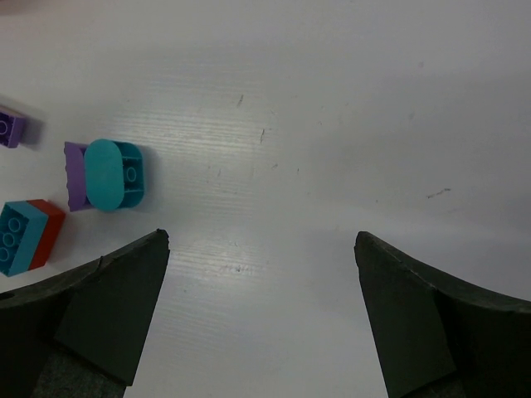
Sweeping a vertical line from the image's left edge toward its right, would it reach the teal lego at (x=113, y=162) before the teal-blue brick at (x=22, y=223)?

no

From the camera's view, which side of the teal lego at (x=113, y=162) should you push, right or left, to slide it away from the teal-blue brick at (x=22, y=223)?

left

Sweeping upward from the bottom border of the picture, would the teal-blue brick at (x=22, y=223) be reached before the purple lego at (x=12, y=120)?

yes

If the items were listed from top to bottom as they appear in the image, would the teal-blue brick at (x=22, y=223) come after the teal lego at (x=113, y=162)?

yes

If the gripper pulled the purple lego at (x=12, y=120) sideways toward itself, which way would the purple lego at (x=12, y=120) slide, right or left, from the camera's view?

right

